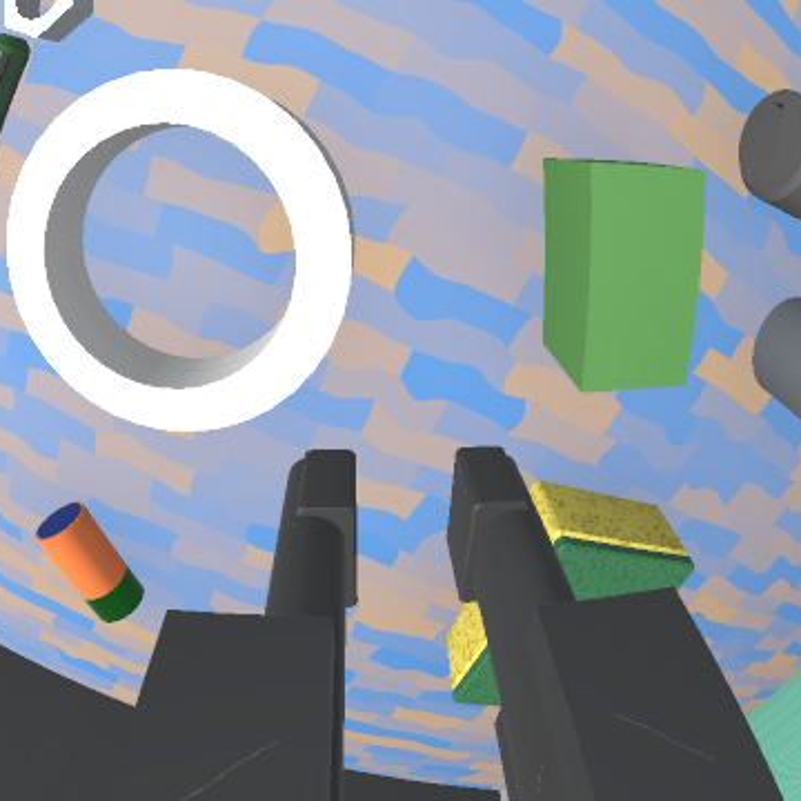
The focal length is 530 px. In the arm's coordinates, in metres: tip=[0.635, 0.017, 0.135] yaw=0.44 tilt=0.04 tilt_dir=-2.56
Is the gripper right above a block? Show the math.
Block: pixel (621, 270)
Spot straight below the gripper: (394, 374)
Gap right in the image ≈ 0.054 m
Gap up in the image ≈ 0.045 m
Image right, in the arm's axes = (cos(yaw), sin(yaw)) = (cos(0.44), sin(0.44)) = (0.905, 0.426)
Image up, in the arm's axes = (-sin(yaw), cos(yaw)) = (-0.426, 0.905)
Move = gap right × image right + gap up × image up = 0.054 × (0.905, 0.426) + 0.045 × (-0.426, 0.905) = (0.030, 0.064) m
Target = tip + move = (0.635, 0.017) + (0.030, 0.064) = (0.665, 0.081) m
Length of the move = √(0.030² + 0.064²) = 0.071 m
Lined up (within 0.02 m)? 0.071 ≥ 0.02, so no
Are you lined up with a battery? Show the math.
Battery: pixel (90, 561)
Spot straight below the gripper: (394, 374)
Gap right in the image ≈ -0.121 m
Gap up in the image ≈ -0.074 m
Image right, in the arm's axes = (cos(yaw), sin(yaw)) = (cos(0.44), sin(0.44)) = (0.905, 0.426)
Image up, in the arm's axes = (-sin(yaw), cos(yaw)) = (-0.426, 0.905)
Move = gap right × image right + gap up × image up = -0.121 × (0.905, 0.426) + (-0.074) × (-0.426, 0.905) = (-0.078, -0.119) m
Target = tip + move = (0.635, 0.017) + (-0.078, -0.119) = (0.557, -0.102) m
Length of the move = √((-0.078)² + (-0.119)²) = 0.142 m
Lined up (within 0.02 m)? 0.142 ≥ 0.02, so no
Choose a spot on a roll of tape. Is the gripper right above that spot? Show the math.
Roll of tape: pixel (72, 294)
Spot straight below the gripper: (394, 374)
Gap right in the image ≈ -0.101 m
Gap up in the image ≈ 0.034 m
Image right, in the arm's axes = (cos(yaw), sin(yaw)) = (cos(0.44), sin(0.44)) = (0.905, 0.426)
Image up, in the arm's axes = (-sin(yaw), cos(yaw)) = (-0.426, 0.905)
Move = gap right × image right + gap up × image up = -0.101 × (0.905, 0.426) + 0.034 × (-0.426, 0.905) = (-0.106, -0.012) m
Target = tip + move = (0.635, 0.017) + (-0.106, -0.012) = (0.529, 0.005) m
Length of the move = √((-0.106)² + (-0.012)²) = 0.107 m
Lined up (within 0.02 m)? 0.107 ≥ 0.02, so no
